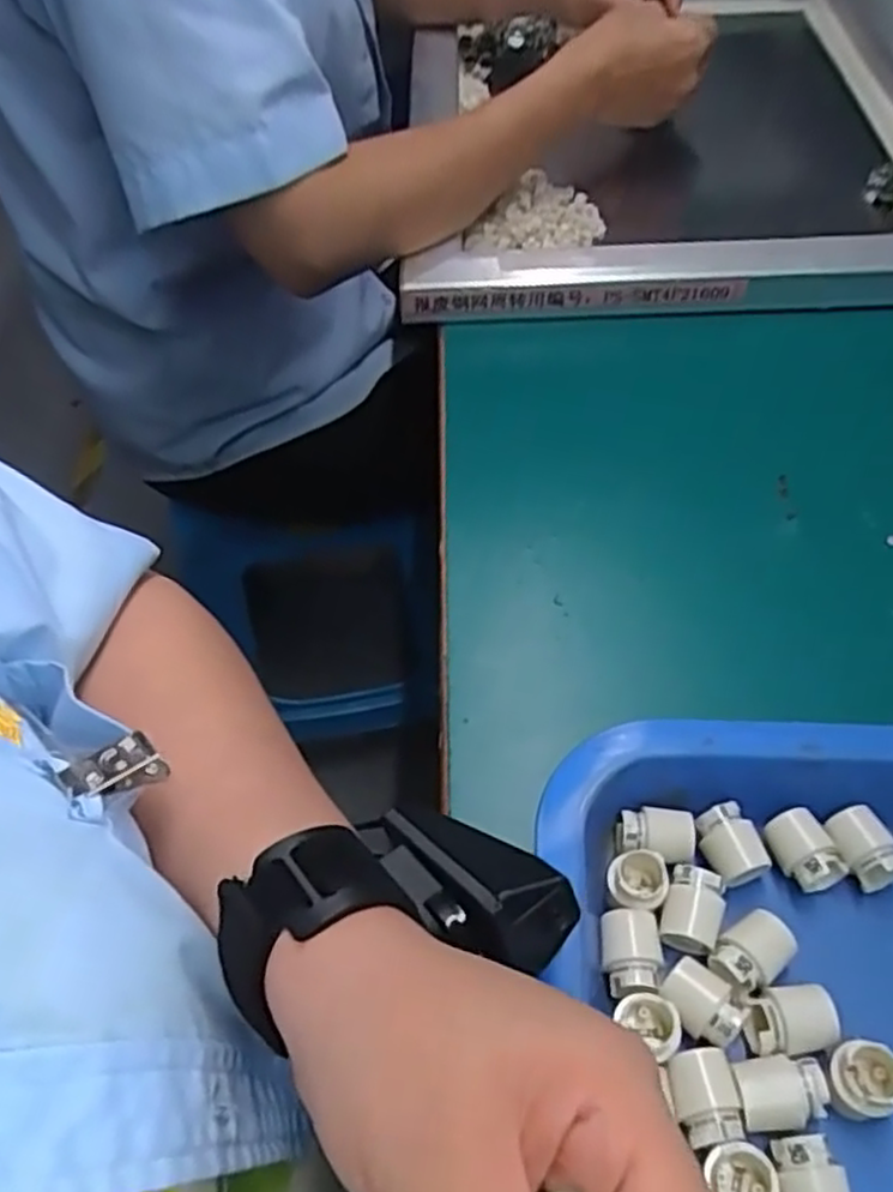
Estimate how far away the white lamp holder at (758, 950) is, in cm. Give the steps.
Edge pixels: (778, 916), (730, 980)
Actual size ≈ 2.8 cm
Size in the image = sqrt((778 - 730)^2 + (980 - 916)^2) = 80 px
Focal length ≈ 850 px
Distance = focal length * actual size / size in the image = 850 * 2.8 / 80 = 29.8 cm
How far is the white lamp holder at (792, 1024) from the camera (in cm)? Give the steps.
Edge pixels: (743, 1026), (841, 1026)
Actual size ≈ 3.3 cm
Size in the image = 841 - 743 = 98 px
Distance = focal length * actual size / size in the image = 850 * 3.3 / 98 = 28.6 cm
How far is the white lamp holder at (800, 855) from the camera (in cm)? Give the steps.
Edge pixels: (778, 813), (829, 888)
Actual size ≈ 3.4 cm
Size in the image = sqrt((829 - 778)^2 + (888 - 813)^2) = 91 px
Distance = focal length * actual size / size in the image = 850 * 3.4 / 91 = 31.8 cm
